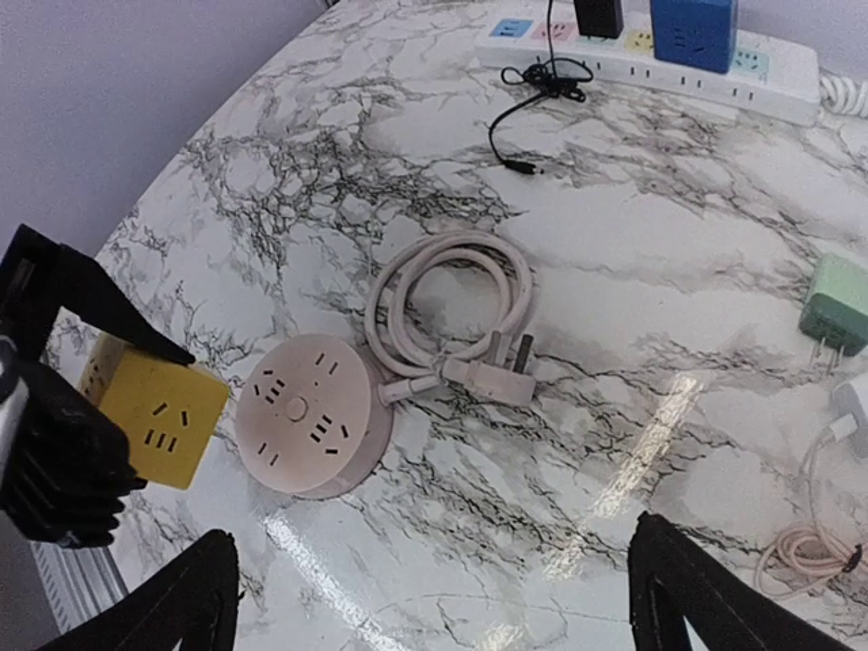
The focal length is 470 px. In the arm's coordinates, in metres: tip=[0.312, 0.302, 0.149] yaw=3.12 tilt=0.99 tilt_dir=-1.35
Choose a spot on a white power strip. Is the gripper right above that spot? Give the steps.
White power strip: at (773, 80)
Going straight down, the gripper lands at: (527, 550)
Offset right in the picture ≈ 0.232 m
Offset up in the picture ≈ 0.268 m
Picture right, in the arm's axes = (cos(yaw), sin(yaw)) = (cos(3.12), sin(3.12)) = (-1.000, 0.022)
Picture up, in the arm's axes = (-sin(yaw), cos(yaw)) = (-0.022, -1.000)
Move = offset right × picture right + offset up × picture up = 0.232 × (-1.000, 0.022) + 0.268 × (-0.022, -1.000) = (-0.238, -0.263) m
Goal = tip + move = (0.312, 0.302) + (-0.238, -0.263) = (0.074, 0.039) m
Length of the move = √((-0.238)² + (-0.263)²) = 0.355 m
Lined up (within 0.02 m)? 0.355 ≥ 0.02, so no
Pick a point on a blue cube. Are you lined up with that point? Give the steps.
Blue cube: at (695, 30)
Going straight down, the gripper lands at: (527, 550)
Offset right in the picture ≈ 0.176 m
Offset up in the picture ≈ 0.294 m
Picture right, in the arm's axes = (cos(yaw), sin(yaw)) = (cos(3.12), sin(3.12)) = (-1.000, 0.022)
Picture up, in the arm's axes = (-sin(yaw), cos(yaw)) = (-0.022, -1.000)
Move = offset right × picture right + offset up × picture up = 0.176 × (-1.000, 0.022) + 0.294 × (-0.022, -1.000) = (-0.182, -0.290) m
Goal = tip + move = (0.312, 0.302) + (-0.182, -0.290) = (0.130, 0.012) m
Length of the move = √((-0.182)² + (-0.290)²) = 0.342 m
Lined up (within 0.02 m)? 0.342 ≥ 0.02, so no
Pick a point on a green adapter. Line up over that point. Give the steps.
Green adapter: at (830, 315)
Going straight down, the gripper lands at: (527, 550)
Offset right in the picture ≈ 0.181 m
Offset up in the picture ≈ 0.087 m
Picture right, in the arm's axes = (cos(yaw), sin(yaw)) = (cos(3.12), sin(3.12)) = (-1.000, 0.022)
Picture up, in the arm's axes = (-sin(yaw), cos(yaw)) = (-0.022, -1.000)
Move = offset right × picture right + offset up × picture up = 0.181 × (-1.000, 0.022) + 0.087 × (-0.022, -1.000) = (-0.183, -0.083) m
Goal = tip + move = (0.312, 0.302) + (-0.183, -0.083) = (0.129, 0.219) m
Length of the move = √((-0.183)² + (-0.083)²) = 0.201 m
Lined up already (within 0.02 m)? 0.201 ≥ 0.02, so no
